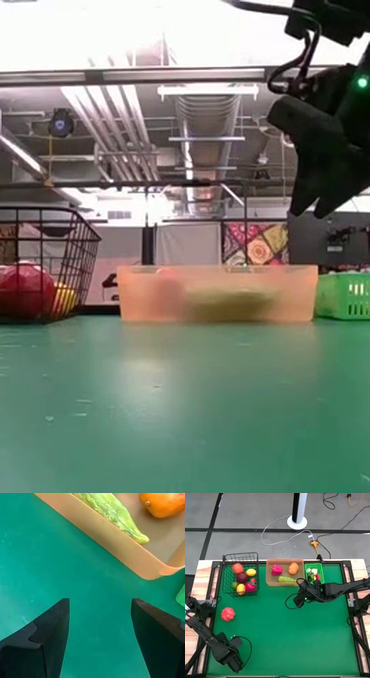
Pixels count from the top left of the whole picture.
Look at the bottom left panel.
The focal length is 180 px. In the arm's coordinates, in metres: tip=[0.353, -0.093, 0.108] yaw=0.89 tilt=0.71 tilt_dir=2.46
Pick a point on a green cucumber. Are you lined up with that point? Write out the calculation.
Green cucumber: pixel (109, 507)
Where the gripper would land if lowered vertically: (96, 625)
Offset right in the picture ≈ 0.015 m
Offset up in the picture ≈ 0.134 m
Picture right, in the arm's axes = (cos(yaw), sin(yaw)) = (cos(0.89), sin(0.89)) = (0.629, 0.777)
Picture up, in the arm's axes = (-sin(yaw), cos(yaw)) = (-0.777, 0.629)
Move = offset right × picture right + offset up × picture up = 0.015 × (0.629, 0.777) + 0.134 × (-0.777, 0.629) = (-0.095, 0.096) m
Goal = tip + move = (0.353, -0.093) + (-0.095, 0.096) = (0.258, 0.003) m
Distance to move = √((-0.095)² + 0.096²) = 0.135 m
Lined up (within 0.02 m)? 0.135 ≥ 0.02, so no
